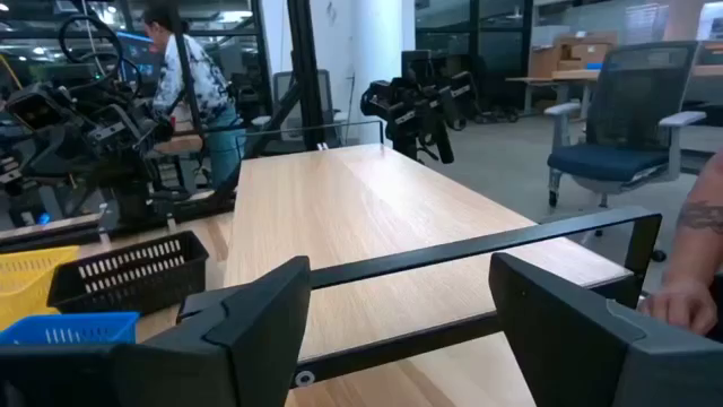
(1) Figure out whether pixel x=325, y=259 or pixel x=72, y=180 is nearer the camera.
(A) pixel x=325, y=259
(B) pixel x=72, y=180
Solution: (A)
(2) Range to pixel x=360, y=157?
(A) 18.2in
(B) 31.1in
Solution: (A)
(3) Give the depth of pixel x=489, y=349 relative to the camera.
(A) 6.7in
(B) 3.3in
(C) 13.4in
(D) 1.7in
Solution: (C)
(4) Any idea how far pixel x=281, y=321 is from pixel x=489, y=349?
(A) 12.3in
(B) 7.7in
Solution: (A)
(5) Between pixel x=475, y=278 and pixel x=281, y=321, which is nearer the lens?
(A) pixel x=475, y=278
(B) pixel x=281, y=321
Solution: (B)
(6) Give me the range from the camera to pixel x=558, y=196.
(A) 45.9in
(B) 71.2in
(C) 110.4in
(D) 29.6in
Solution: (C)
